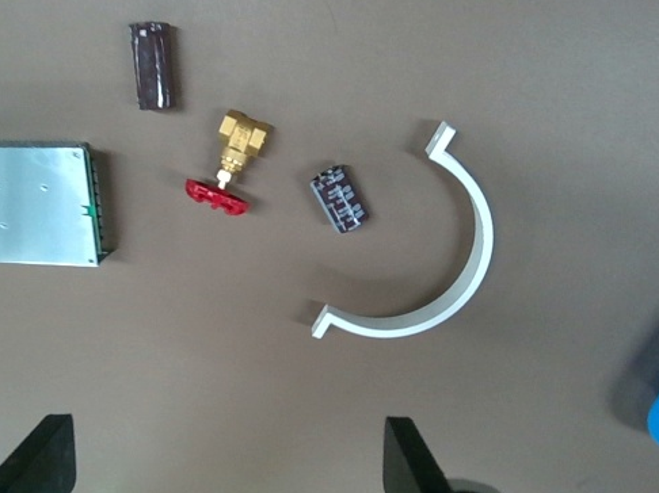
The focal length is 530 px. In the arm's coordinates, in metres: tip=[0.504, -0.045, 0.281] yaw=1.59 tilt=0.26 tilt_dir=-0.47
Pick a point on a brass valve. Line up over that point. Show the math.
Brass valve: pixel (244, 136)
Spot straight below the gripper: (291, 214)
Offset right in the image ~ -0.034 m
Offset up in the image ~ 0.067 m
Image right, in the arm's axes = (cos(yaw), sin(yaw)) = (cos(1.59), sin(1.59)) = (-0.019, 1.000)
Image up, in the arm's axes = (-sin(yaw), cos(yaw)) = (-1.000, -0.019)
Move = offset right * image right + offset up * image up = -0.034 * (-0.019, 1.000) + 0.067 * (-1.000, -0.019) = (-0.066, -0.035) m
Goal = tip + move = (0.504, -0.045) + (-0.066, -0.035) = (0.438, -0.080) m
Distance to move = sqrt((-0.066)**2 + (-0.035)**2) = 0.075 m
Lined up before moving (within 0.02 m)? 0.075 >= 0.02, so no
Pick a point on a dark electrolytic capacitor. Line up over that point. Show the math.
Dark electrolytic capacitor: pixel (151, 37)
Spot straight below the gripper: (291, 214)
Offset right in the image ~ -0.100 m
Offset up in the image ~ 0.138 m
Image right, in the arm's axes = (cos(yaw), sin(yaw)) = (cos(1.59), sin(1.59)) = (-0.019, 1.000)
Image up, in the arm's axes = (-sin(yaw), cos(yaw)) = (-1.000, -0.019)
Move = offset right * image right + offset up * image up = -0.100 * (-0.019, 1.000) + 0.138 * (-1.000, -0.019) = (-0.136, -0.103) m
Goal = tip + move = (0.504, -0.045) + (-0.136, -0.103) = (0.368, -0.148) m
Distance to move = sqrt((-0.136)**2 + (-0.103)**2) = 0.171 m
Lined up before moving (within 0.02 m)? 0.171 >= 0.02, so no
